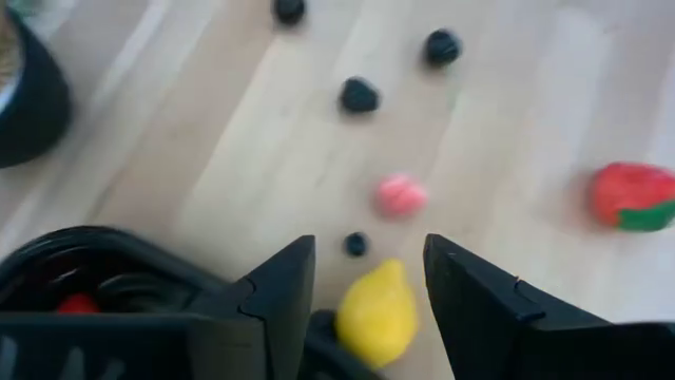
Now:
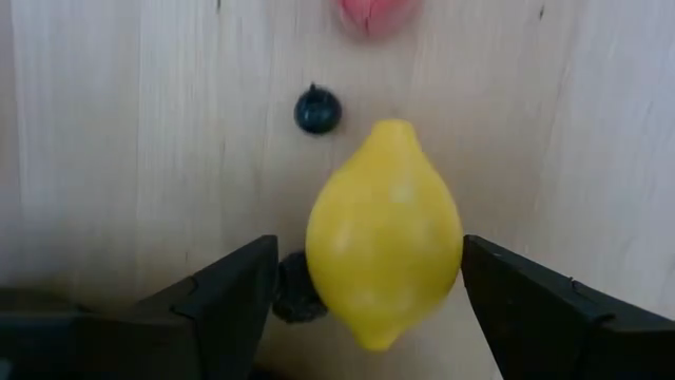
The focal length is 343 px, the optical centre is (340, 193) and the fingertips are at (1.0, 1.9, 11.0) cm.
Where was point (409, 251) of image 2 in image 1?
[391, 331]
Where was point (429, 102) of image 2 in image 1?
[412, 255]
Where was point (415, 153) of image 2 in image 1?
[401, 281]
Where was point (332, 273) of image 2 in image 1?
[351, 330]
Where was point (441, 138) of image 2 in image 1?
[416, 276]
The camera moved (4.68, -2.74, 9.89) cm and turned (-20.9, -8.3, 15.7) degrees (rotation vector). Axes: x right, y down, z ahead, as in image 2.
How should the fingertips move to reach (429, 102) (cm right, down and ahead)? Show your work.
Same point in image 1: (412, 255)
Lens distortion: small
Corrected for the turn = (412, 255) rotated by (20.9, 8.3, -15.7) degrees = (464, 99)
Parallax in x = 464 − 429 = 35 px
Pixels from centre = 464 − 340 = 124 px
Depth = (focal length × move right − pixels from centre × move ahead) ÷ parallax = (343 × 4.68 − 124 × 9.89) ÷ 35 = (1605.24 − 1226.36) ÷ 35 = 378.88 ÷ 35 = 10.8 cm
Right of the camera = (x − centre x) × depth ÷ focal length = (429 − 340) × 10.8 ÷ 343 = 2.8 cm
Down from the camera = (y − centre y) × depth ÷ focal length = (102 − 193) × 10.8 ÷ 343 = -2.9 cm
From the fingertips = (right, down, depth) − fingertips = (2.8, -2.9, 10.8) − (1.0, 1.9, 11.0) = (1.8, -4.8, -0.2) cm
If I closed now, would that point be between the fingertips? no
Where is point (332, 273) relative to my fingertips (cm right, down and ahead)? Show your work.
Same point in image 1: (351, 330)
Lens distortion: small
Corrected for the turn = (351, 330) rotated by (20.9, 8.3, -15.7) degrees = (417, 187)
Parallax in y = 187 − 273 = -86 px
Pixels from centre = 187 − 193 = -6 px
Depth = (focal length × move down − pixels from centre × move ahead) ÷ parallax = (343 × (-2.74) − (-6) × 9.89) ÷ (-86) = (-939.82 − (-59.34)) ÷ (-86) = -880.48 ÷ (-86) = 10.2 cm
Right of the camera = (x − centre x) × depth ÷ focal length = (332 − 340) × 10.2 ÷ 343 = -0.2 cm
Down from the camera = (y − centre y) × depth ÷ focal length = (273 − 193) × 10.2 ÷ 343 = 2.4 cm
From the fingertips = (right, down, depth) − fingertips = (-0.2, 2.4, 10.2) − (1.0, 1.9, 11.0) = (-1.2, 0.5, -0.8) cm
If I closed now, would that point be between the fingertips? yes
